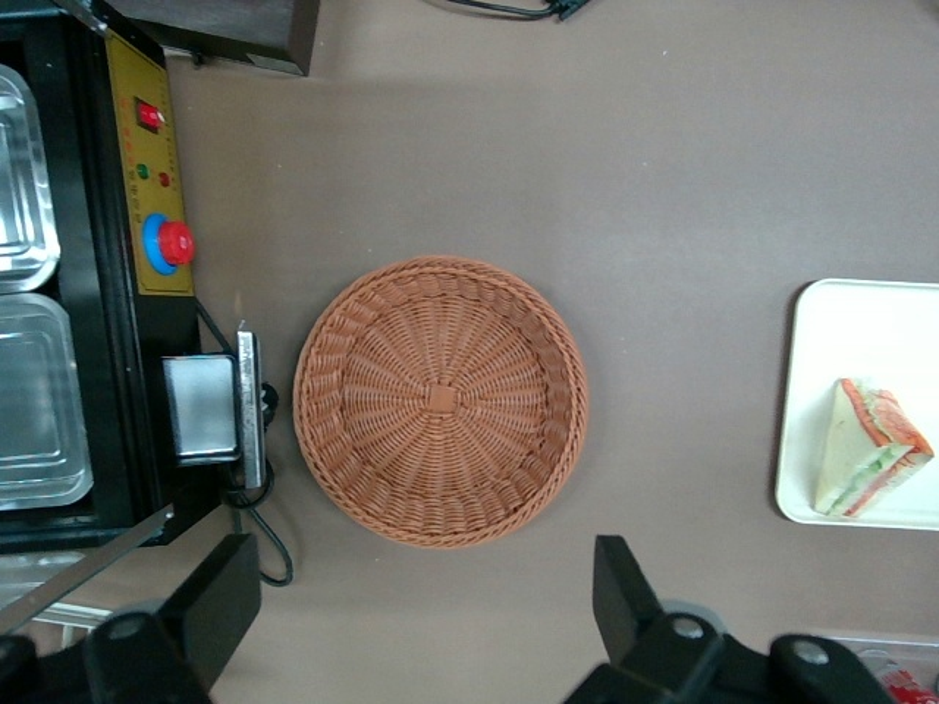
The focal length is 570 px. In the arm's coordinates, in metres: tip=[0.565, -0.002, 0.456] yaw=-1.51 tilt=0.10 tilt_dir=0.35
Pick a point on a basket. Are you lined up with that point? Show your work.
Basket: at (440, 396)
Where the gripper would land: (472, 381)
Gap right in the image ≈ -0.033 m
Gap up in the image ≈ -0.016 m
Image right, in the arm's axes = (cos(yaw), sin(yaw)) = (cos(-1.51), sin(-1.51)) = (0.061, -0.998)
Image up, in the arm's axes = (-sin(yaw), cos(yaw)) = (0.998, 0.061)
Move = gap right · image right + gap up · image up = -0.033 · (0.061, -0.998) + (-0.016) · (0.998, 0.061) = (-0.018, 0.032) m
New position = tip + move = (0.565, -0.002) + (-0.018, 0.032) = (0.547, 0.030) m
Distance to move = √((-0.018)² + 0.032²) = 0.037 m
Lined up (within 0.02 m)? 0.037 ≥ 0.02, so no
